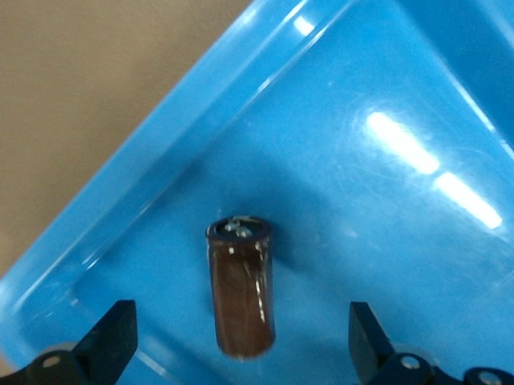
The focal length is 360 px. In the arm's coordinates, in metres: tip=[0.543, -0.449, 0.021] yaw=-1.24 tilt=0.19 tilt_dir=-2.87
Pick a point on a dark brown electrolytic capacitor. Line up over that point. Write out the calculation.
Dark brown electrolytic capacitor: pixel (238, 239)
Spot straight below the gripper: (242, 321)
Gap right in the picture ~ 0.001 m
Gap up in the picture ~ 0.046 m
Picture right, in the arm's axes = (cos(yaw), sin(yaw)) = (cos(-1.24), sin(-1.24)) = (0.325, -0.946)
Picture up, in the arm's axes = (-sin(yaw), cos(yaw)) = (0.946, 0.325)
Move = gap right * picture right + gap up * picture up = 0.001 * (0.325, -0.946) + 0.046 * (0.946, 0.325) = (0.044, 0.014) m
Target = tip + move = (0.543, -0.449) + (0.044, 0.014) = (0.587, -0.435) m
Length of the move = sqrt(0.044**2 + 0.014**2) = 0.046 m
Lined up before moving (within 0.02 m)? 0.046 >= 0.02, so no
